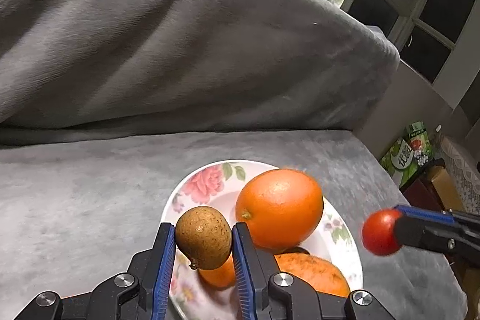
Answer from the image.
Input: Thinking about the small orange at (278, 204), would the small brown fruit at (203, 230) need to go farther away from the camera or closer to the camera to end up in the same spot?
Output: Farther
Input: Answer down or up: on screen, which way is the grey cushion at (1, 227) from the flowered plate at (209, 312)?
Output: Up
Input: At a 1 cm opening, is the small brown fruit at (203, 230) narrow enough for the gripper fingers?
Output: No
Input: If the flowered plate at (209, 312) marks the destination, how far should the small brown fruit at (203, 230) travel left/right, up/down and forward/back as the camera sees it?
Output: Right 0.4 cm; down 6.5 cm; forward 3.7 cm
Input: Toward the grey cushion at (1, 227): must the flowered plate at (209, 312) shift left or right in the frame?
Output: Left
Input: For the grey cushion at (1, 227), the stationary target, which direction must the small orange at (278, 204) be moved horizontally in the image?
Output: Left
